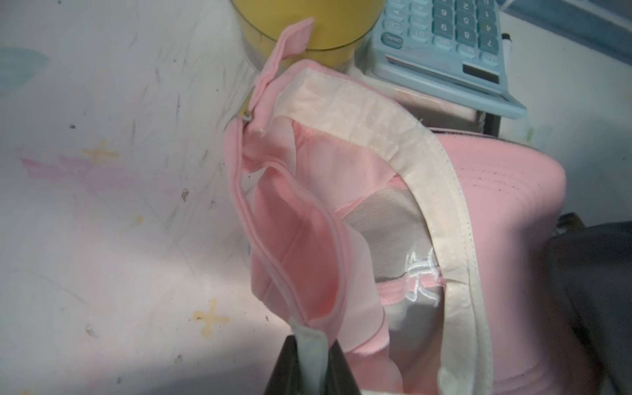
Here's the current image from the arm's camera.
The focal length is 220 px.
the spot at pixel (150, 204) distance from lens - 6.1 inches
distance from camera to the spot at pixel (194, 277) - 6.0 inches
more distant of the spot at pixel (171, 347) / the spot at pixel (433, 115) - the spot at pixel (433, 115)
